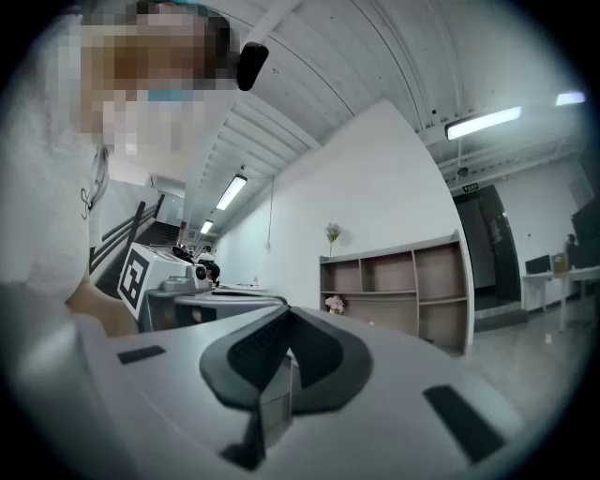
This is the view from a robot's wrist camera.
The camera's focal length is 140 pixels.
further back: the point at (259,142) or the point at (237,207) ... the point at (237,207)
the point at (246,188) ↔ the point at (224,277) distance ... 2.17 m
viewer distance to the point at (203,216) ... 3.60 m
